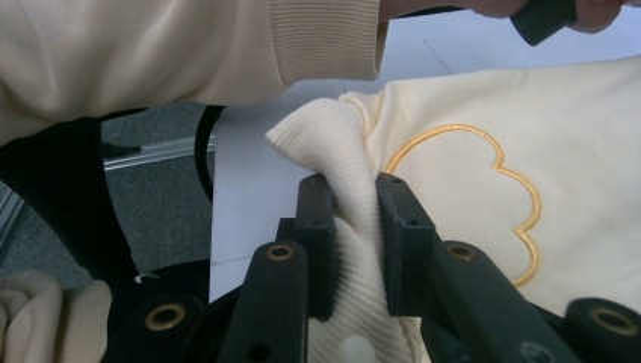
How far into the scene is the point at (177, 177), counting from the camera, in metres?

1.075

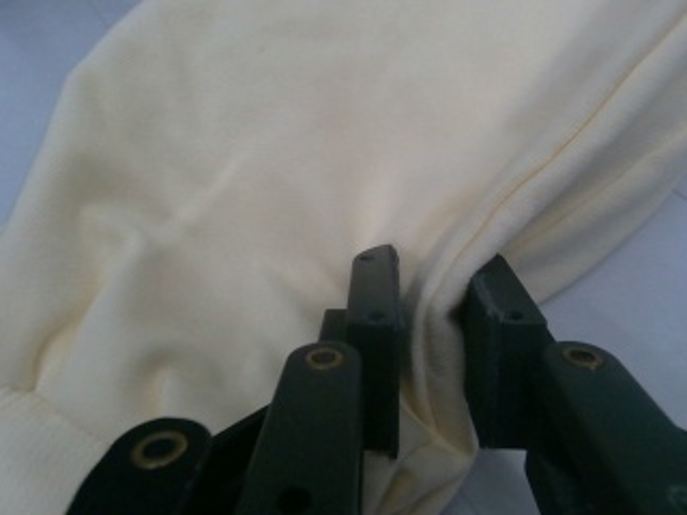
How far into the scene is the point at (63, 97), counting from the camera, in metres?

0.171

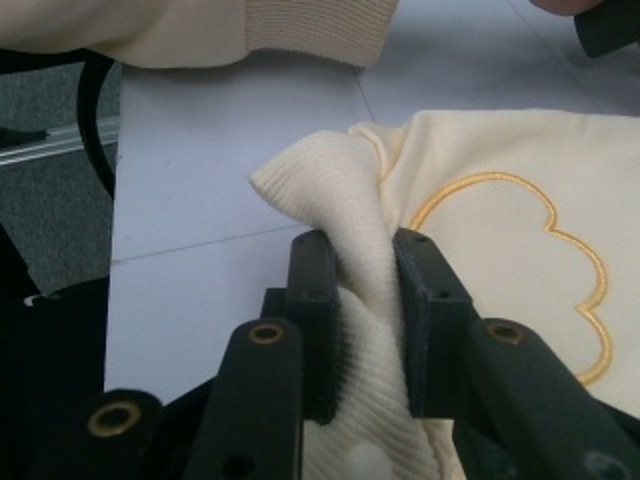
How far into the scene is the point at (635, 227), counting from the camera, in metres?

0.142

